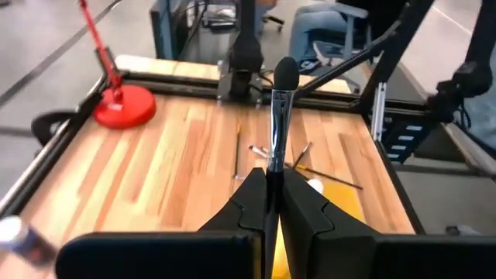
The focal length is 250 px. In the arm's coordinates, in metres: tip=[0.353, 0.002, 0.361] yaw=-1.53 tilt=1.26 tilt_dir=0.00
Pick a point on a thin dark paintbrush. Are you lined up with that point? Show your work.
Thin dark paintbrush: at (278, 125)
Going straight down, the gripper lands at: (272, 185)
Offset right in the picture ≈ -0.003 m
Offset up in the picture ≈ 0.005 m
Picture right, in the arm's axes = (cos(yaw), sin(yaw)) = (cos(-1.53), sin(-1.53)) = (0.041, -0.999)
Picture up, in the arm's axes = (-sin(yaw), cos(yaw)) = (0.999, 0.041)
Move = offset right * picture right + offset up * picture up = -0.003 * (0.041, -0.999) + 0.005 * (0.999, 0.041) = (0.005, 0.003) m
Target = tip + move = (0.353, 0.002) + (0.005, 0.003) = (0.358, 0.005) m
Length of the move = sqrt(0.005^2 + 0.003^2) = 0.006 m
Lined up (within 0.02 m)? 0.006 < 0.02, so yes
